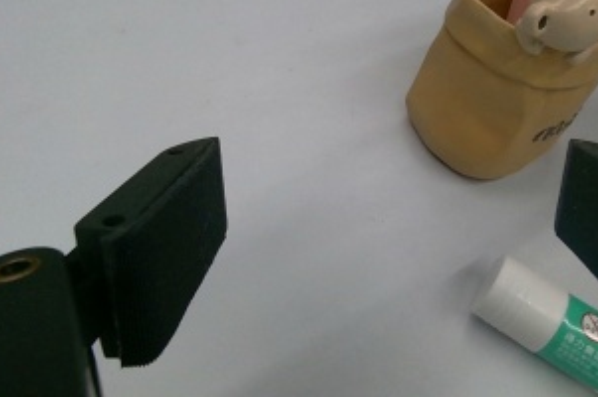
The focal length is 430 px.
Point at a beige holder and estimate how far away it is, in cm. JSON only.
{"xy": [495, 98], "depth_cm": 17.0}
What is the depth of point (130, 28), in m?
0.239
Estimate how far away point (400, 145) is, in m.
0.214
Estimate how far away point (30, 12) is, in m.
0.236
